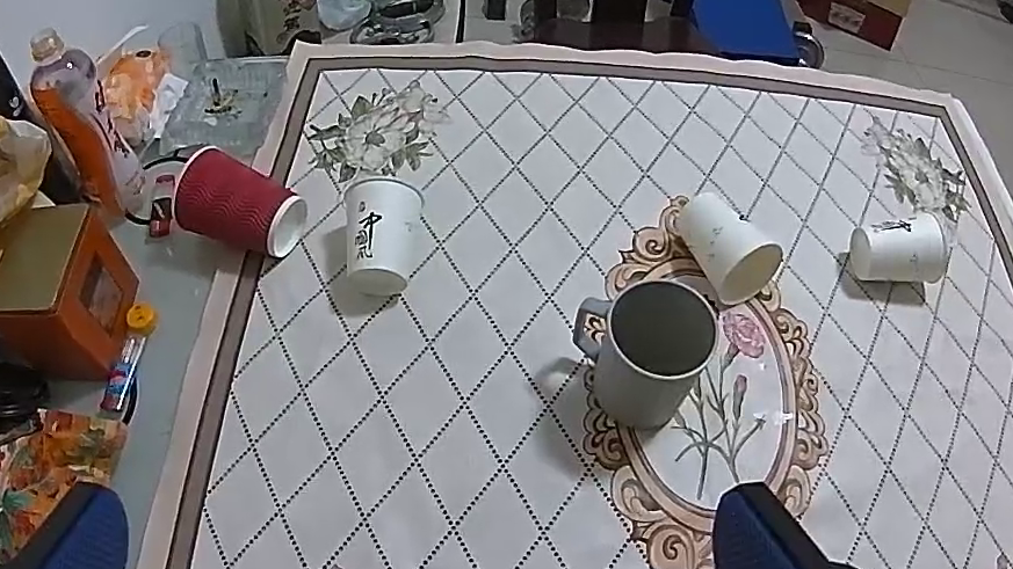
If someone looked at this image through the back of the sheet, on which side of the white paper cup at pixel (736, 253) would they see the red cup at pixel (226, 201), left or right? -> Right
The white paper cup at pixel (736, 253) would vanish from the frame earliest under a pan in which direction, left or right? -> Left
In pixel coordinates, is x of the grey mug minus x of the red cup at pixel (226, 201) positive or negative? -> Positive
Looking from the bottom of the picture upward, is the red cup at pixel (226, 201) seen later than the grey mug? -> Yes
